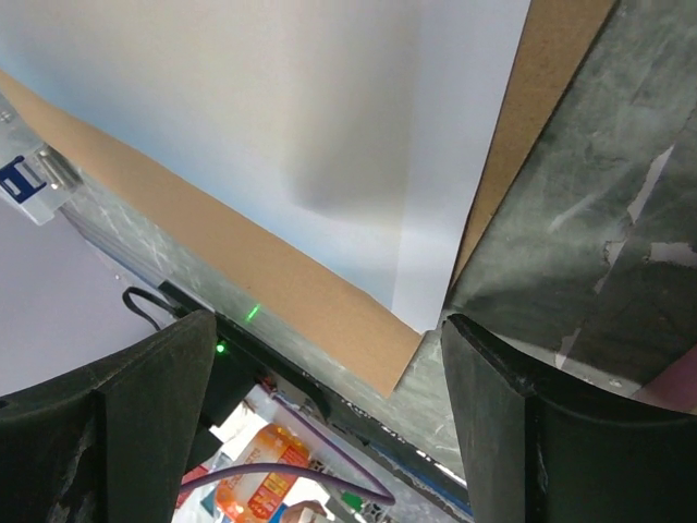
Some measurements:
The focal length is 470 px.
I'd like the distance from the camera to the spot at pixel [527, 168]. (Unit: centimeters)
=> 9.4 cm
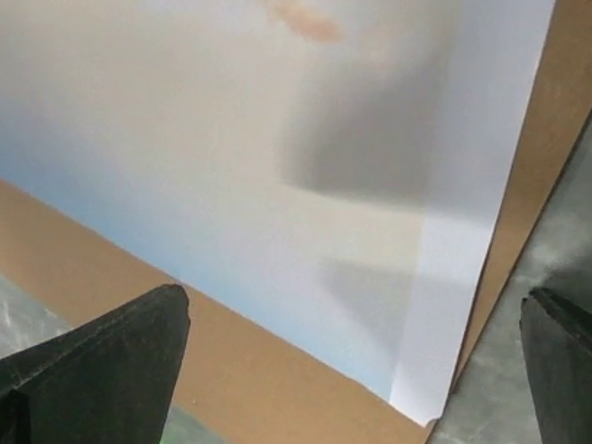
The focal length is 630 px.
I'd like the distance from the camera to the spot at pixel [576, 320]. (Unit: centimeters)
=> 10.9 cm
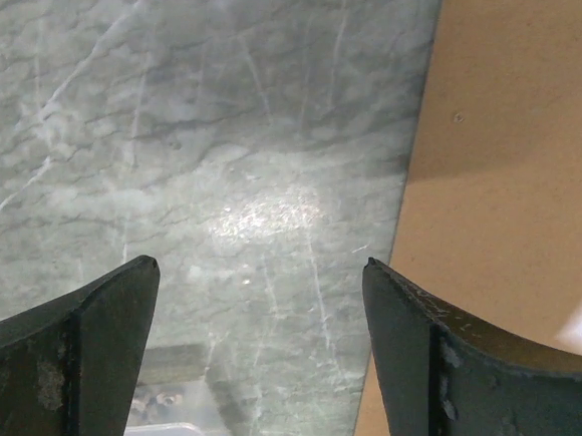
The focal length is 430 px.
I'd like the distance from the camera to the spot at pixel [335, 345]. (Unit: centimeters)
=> 22.5 cm
